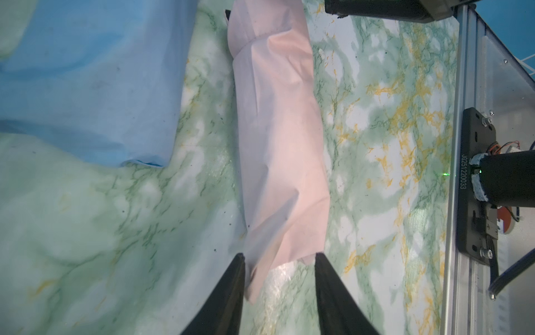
Q1. How far across, left or right, is the blue sleeve at (86,86) from the jaws? Write numbers in words.
A1. Eight centimetres left.

Q2. Shift the hand to face the pink sleeve at (278,145): how much over and up or down? Write numbers in words.
A2. Zero centimetres right, then five centimetres up.

Q3. What's the depth of the blue sleeve at (86,86) in this frame? Write numbers in words.
A3. Eight centimetres.

